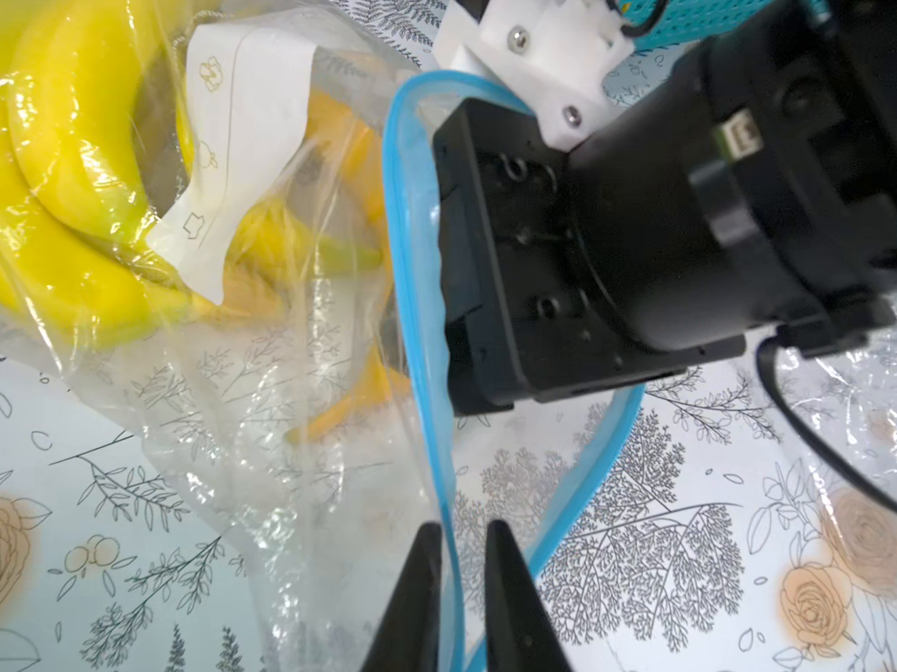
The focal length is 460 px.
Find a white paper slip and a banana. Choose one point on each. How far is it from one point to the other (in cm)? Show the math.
White paper slip: at (248, 64), depth ≈ 14.5 cm
Banana: at (12, 250), depth ≈ 14.7 cm
Offset in the image plane ≈ 9.5 cm
Depth offset = 14.7 − 14.5 = 0.2 cm
Straight-line distance = √(offset in the image plane² + depth offset²) = √(9.5² + 0.2²) = 9.5 cm
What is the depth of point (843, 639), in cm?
18.4
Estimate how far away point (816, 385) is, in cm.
22.7
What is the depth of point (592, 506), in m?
0.197
